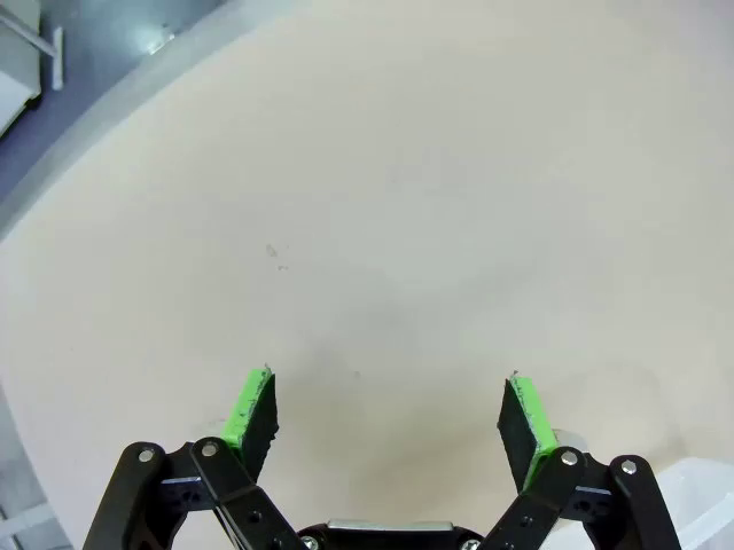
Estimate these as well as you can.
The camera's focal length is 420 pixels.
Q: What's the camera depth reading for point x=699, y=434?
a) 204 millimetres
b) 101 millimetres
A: a
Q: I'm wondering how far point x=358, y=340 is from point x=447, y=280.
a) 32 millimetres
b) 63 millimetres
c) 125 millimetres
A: b
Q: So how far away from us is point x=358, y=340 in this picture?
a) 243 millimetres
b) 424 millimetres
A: a
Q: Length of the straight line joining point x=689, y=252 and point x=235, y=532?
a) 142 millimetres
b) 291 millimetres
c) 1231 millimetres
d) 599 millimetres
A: b
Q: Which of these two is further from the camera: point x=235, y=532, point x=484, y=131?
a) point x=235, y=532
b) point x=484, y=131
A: b
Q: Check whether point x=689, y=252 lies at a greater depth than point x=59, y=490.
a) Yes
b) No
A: b
